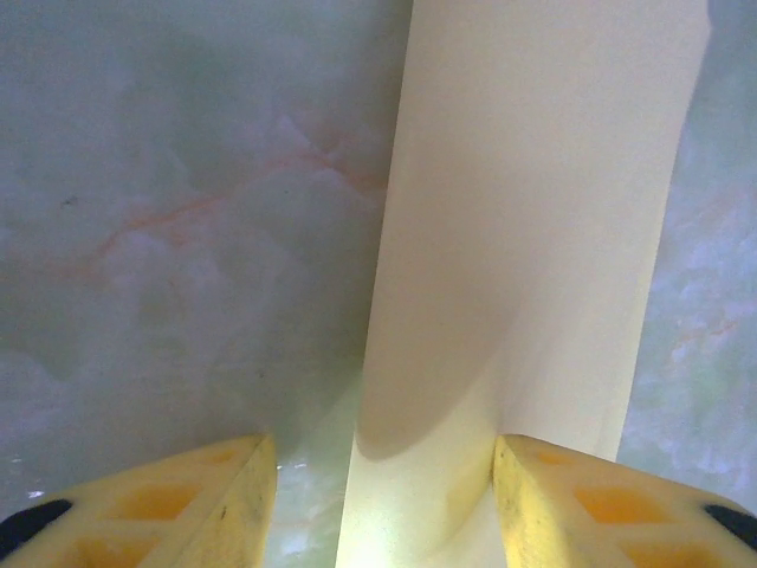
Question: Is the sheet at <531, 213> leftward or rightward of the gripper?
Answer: right

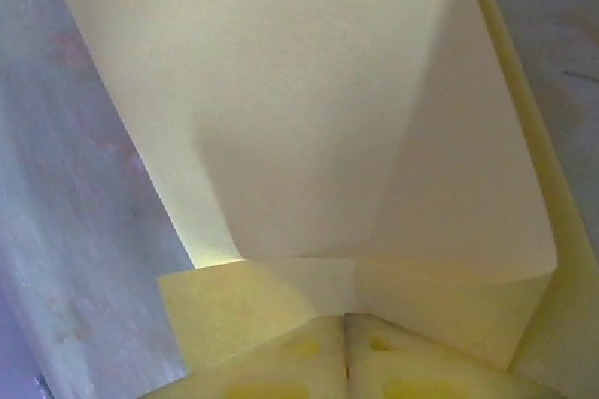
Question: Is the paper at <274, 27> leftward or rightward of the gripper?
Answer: left

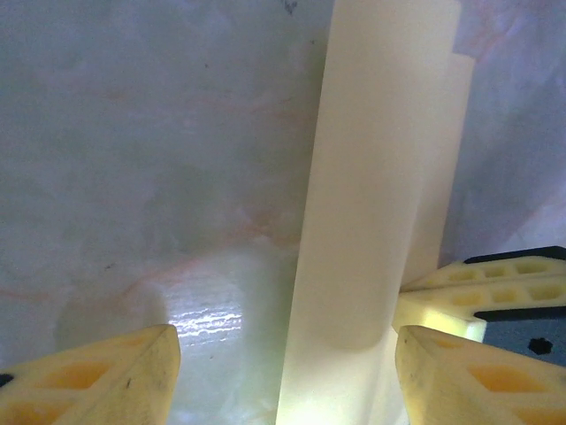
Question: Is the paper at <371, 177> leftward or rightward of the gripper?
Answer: right

